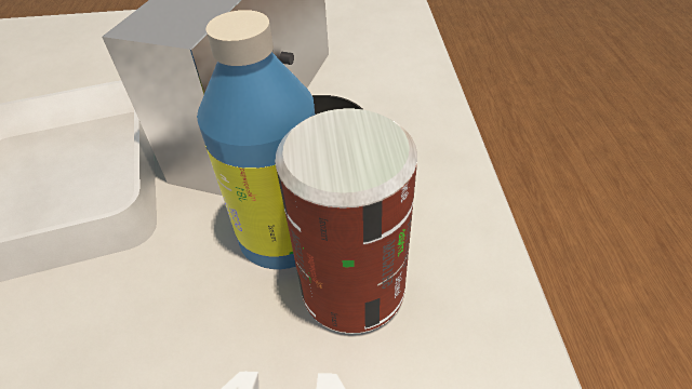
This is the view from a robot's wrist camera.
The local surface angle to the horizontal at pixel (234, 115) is 59 deg.
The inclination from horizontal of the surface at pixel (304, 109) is 59 deg.
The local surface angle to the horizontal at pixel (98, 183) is 0 deg.
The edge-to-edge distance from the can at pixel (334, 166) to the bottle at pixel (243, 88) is 0.005 m.
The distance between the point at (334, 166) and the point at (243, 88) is 0.064 m.
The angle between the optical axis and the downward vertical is 43 deg.
